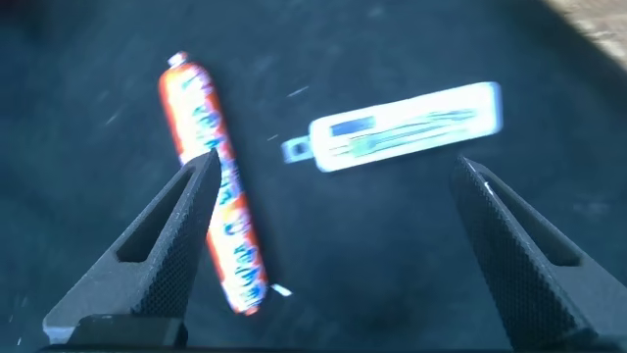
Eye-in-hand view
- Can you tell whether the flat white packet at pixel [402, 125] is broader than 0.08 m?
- no
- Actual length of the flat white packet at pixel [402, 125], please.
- 0.14 m
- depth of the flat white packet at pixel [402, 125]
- 0.22 m
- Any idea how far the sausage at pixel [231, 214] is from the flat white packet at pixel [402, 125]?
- 0.13 m
